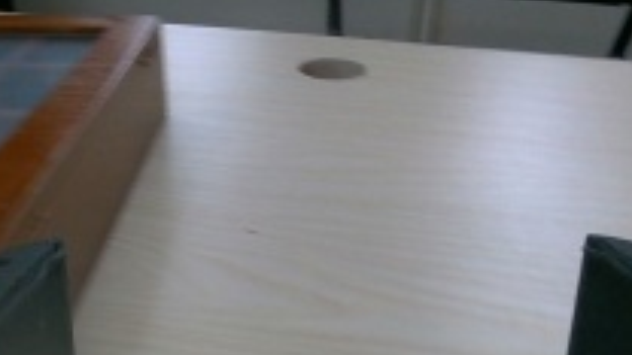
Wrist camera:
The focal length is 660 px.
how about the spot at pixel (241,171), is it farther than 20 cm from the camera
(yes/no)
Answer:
Yes
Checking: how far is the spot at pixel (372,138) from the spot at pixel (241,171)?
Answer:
8.4 cm
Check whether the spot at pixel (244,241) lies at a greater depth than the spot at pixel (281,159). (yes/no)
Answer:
No
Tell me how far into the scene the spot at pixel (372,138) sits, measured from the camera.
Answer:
38.4 cm
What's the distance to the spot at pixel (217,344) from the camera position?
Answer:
22.5 cm
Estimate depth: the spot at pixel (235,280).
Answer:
25.9 cm
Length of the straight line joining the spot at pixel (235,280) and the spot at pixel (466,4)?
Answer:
139.0 cm
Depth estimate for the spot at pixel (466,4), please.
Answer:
153.3 cm
